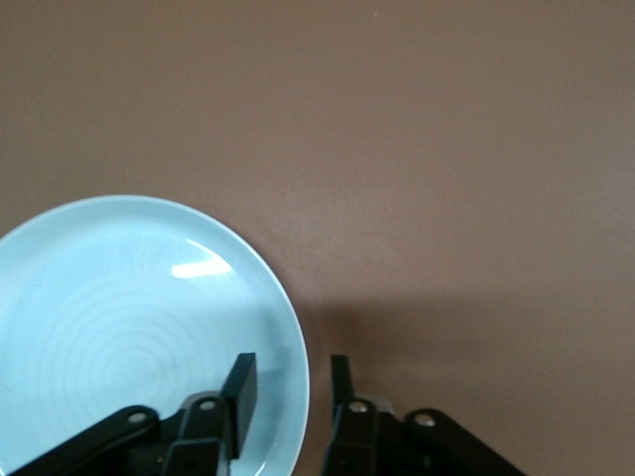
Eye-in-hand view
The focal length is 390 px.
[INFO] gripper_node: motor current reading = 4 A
Measure the straight-line distance from the plate at (x=129, y=327) to point (x=193, y=278). Measure in centimetres. Number only.
4.3
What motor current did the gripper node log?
The gripper node logged a motor current of 4 A.
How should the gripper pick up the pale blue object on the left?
Grip it gently by the rim and keep it level while lifting.
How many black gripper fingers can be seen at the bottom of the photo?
Two fingers
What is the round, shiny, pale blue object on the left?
It is a plate.
